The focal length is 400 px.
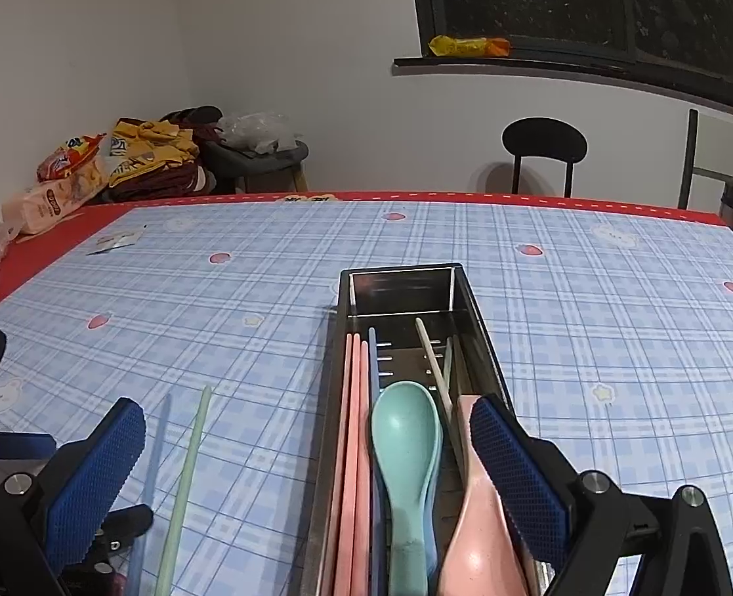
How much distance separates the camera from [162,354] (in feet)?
1.02

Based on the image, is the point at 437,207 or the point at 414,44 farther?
the point at 414,44

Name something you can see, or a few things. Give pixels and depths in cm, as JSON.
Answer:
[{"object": "cream chopstick", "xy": [432, 359], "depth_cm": 26.5}, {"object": "teal spoon", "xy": [406, 451], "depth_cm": 20.3}, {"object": "tray", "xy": [354, 287], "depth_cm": 32.5}, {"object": "pink spoon", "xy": [478, 556], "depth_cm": 13.9}]

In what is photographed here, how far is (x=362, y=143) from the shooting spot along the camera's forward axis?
1271 millimetres

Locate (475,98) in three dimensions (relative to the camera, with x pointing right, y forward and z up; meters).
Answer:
(0.361, 1.127, 0.614)

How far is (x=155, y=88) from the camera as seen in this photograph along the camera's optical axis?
3.541 ft

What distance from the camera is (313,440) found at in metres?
0.24

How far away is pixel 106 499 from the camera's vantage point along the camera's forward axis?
7.1 centimetres

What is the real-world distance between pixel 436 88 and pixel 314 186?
0.54m

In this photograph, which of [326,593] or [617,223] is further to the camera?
[617,223]

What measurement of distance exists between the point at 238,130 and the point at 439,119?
626mm

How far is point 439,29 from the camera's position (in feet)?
3.63

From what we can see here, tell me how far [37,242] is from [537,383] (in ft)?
2.77

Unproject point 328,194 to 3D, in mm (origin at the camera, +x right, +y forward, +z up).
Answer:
(-58, 621, 163)

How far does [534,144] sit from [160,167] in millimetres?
990

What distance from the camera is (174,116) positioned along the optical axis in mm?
1084

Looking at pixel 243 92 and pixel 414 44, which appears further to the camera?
pixel 243 92

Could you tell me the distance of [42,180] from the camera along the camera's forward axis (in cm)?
68.9
